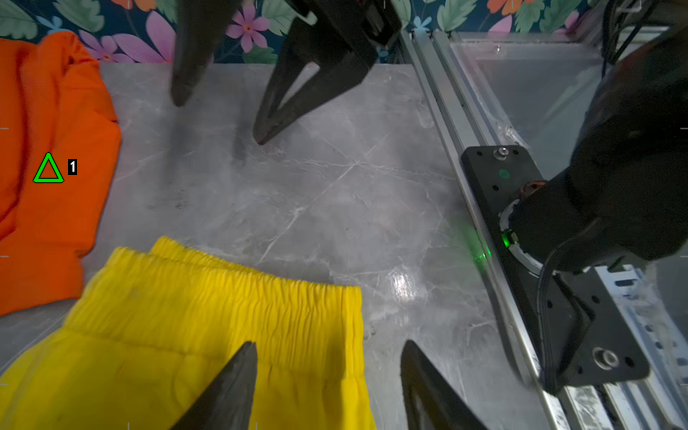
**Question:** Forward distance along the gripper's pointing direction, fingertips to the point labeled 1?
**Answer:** The point labeled 1 is 13.2 centimetres ahead.

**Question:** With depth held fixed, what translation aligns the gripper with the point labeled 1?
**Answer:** Slide 22.6 centimetres left and 3.5 centimetres up.

